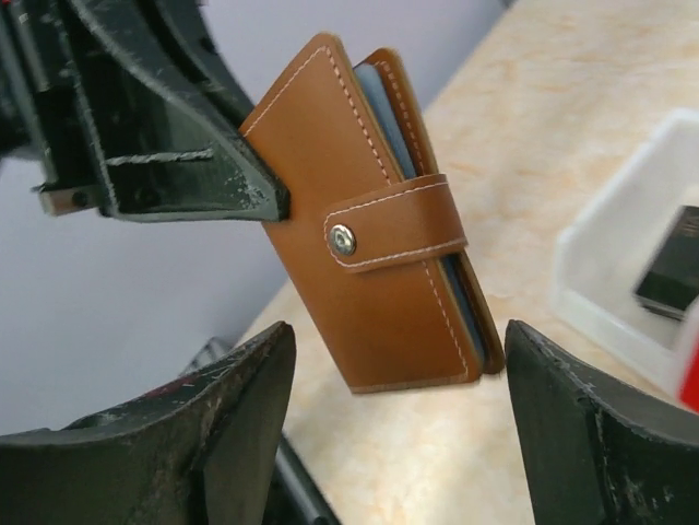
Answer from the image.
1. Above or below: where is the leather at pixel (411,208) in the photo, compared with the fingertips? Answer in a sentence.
In the photo, the leather at pixel (411,208) is above the fingertips.
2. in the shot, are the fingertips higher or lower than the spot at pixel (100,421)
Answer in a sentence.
In the shot, the fingertips appear higher than the spot at pixel (100,421).
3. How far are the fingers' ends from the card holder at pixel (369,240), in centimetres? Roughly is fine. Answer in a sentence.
The gap between the jaw tips and the card holder at pixel (369,240) is about 3 cm.
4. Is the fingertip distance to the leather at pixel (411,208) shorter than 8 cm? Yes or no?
yes
